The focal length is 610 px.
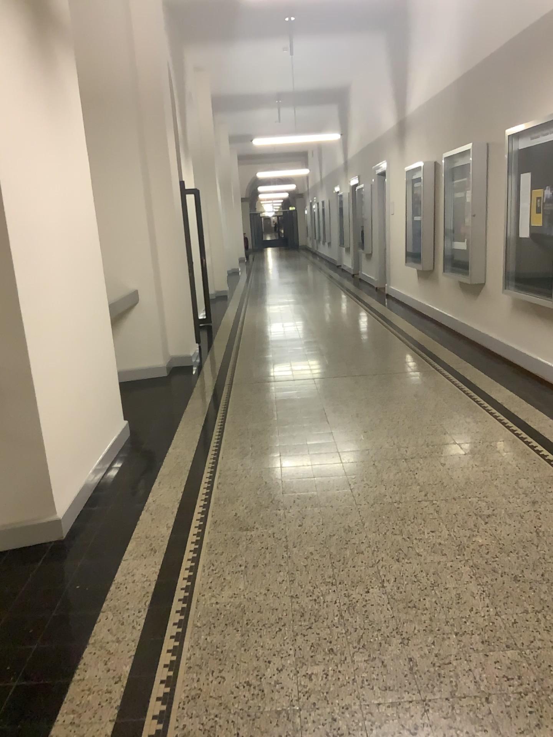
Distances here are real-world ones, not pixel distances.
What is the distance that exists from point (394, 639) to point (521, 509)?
1.24m

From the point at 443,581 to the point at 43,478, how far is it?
202cm

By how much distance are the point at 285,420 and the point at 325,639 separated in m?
2.60

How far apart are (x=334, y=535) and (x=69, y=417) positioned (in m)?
1.61

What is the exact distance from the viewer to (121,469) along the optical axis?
407cm

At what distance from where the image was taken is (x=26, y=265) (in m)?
2.99

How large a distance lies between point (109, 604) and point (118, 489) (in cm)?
121

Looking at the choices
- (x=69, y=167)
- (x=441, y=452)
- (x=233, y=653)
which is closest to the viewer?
(x=233, y=653)

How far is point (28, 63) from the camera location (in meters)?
3.27

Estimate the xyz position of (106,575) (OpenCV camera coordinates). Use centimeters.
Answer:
(-77, 99, 281)

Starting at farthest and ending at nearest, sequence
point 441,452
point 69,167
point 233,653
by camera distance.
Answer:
point 441,452
point 69,167
point 233,653

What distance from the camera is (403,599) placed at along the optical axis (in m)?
2.51

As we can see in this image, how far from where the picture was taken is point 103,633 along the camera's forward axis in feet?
7.88

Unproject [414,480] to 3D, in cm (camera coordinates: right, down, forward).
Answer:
(82, 71, 360)

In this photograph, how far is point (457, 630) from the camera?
2305mm

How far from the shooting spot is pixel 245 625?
94.6 inches

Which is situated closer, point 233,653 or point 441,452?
point 233,653

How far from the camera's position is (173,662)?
2227 millimetres

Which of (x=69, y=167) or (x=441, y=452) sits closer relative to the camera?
(x=69, y=167)

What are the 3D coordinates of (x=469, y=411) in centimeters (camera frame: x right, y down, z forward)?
(150, 40, 474)

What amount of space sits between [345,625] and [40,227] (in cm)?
243

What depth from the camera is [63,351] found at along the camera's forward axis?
3.46m
